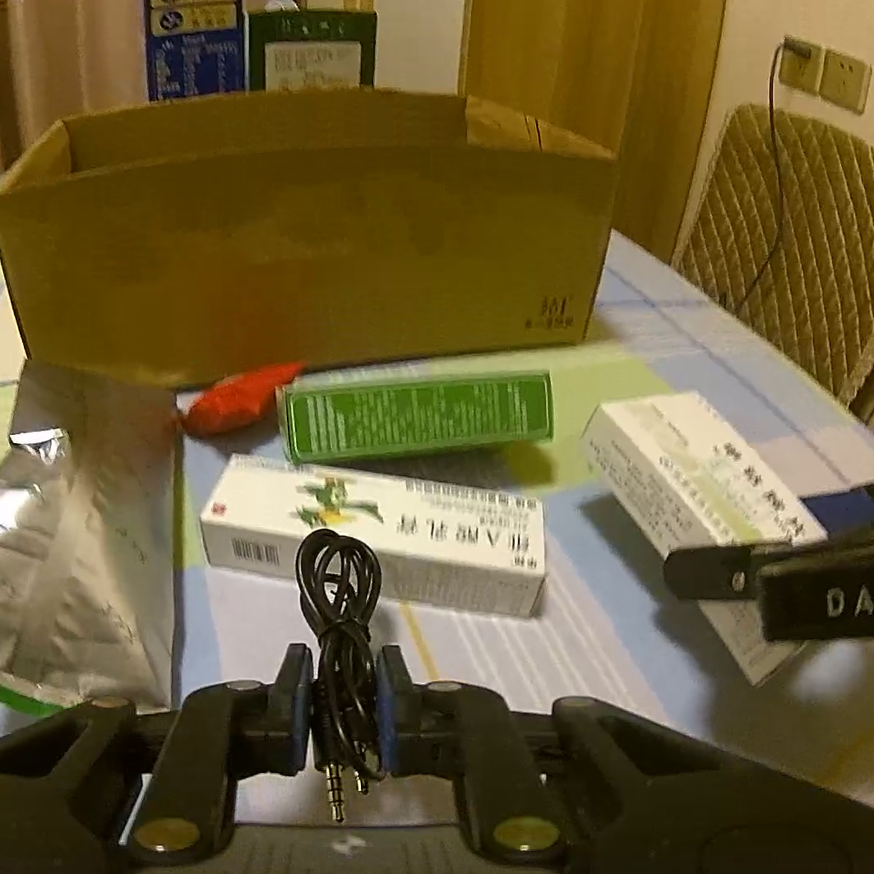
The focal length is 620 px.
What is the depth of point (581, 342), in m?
0.378
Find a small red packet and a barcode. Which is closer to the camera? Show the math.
Small red packet: at (234, 404), depth ≈ 27.4 cm
Barcode: at (256, 551), depth ≈ 22.6 cm
Compare the depths: 22.6 < 27.4
Closer: barcode
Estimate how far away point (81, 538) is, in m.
0.187
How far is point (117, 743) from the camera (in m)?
0.086
